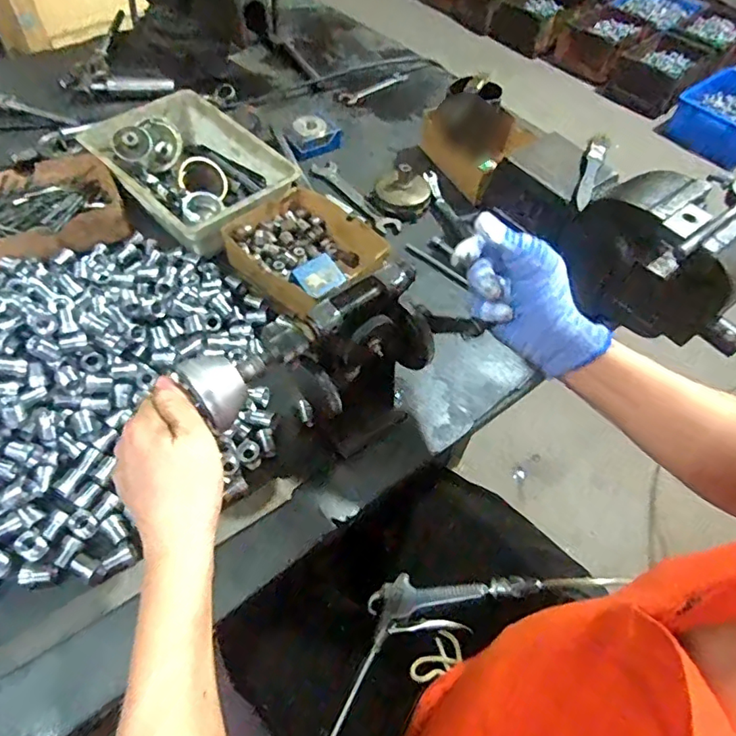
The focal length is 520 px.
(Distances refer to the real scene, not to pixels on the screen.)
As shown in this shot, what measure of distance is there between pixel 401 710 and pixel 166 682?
0.316 meters

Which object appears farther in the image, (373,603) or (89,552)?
(373,603)

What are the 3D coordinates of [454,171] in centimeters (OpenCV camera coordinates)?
(12.7, -28.9, 77.3)

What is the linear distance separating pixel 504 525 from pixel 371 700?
9.13 inches

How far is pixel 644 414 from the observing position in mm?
421

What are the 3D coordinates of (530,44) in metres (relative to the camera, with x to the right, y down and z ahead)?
(0.749, -1.492, 2.435)

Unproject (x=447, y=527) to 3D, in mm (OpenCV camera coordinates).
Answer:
(92, 184, 606)

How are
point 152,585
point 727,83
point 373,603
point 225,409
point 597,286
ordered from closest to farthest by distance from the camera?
point 152,585
point 225,409
point 373,603
point 597,286
point 727,83

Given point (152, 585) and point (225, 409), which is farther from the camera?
point (225, 409)

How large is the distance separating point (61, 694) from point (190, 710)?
19.3 cm

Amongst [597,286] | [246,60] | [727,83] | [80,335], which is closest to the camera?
[80,335]

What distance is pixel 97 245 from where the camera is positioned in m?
0.614

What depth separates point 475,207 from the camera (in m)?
0.725

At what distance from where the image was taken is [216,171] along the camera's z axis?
672 millimetres

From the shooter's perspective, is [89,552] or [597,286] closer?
[89,552]

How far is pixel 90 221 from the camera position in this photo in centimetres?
62.1

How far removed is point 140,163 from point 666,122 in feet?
7.163

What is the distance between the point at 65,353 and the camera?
48.8 cm

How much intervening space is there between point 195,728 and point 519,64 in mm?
2873

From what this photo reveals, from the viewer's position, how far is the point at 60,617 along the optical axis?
0.410 m

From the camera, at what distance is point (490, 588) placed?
0.549 metres

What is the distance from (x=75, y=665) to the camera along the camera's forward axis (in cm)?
39.1

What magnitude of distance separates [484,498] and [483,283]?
30.7 cm
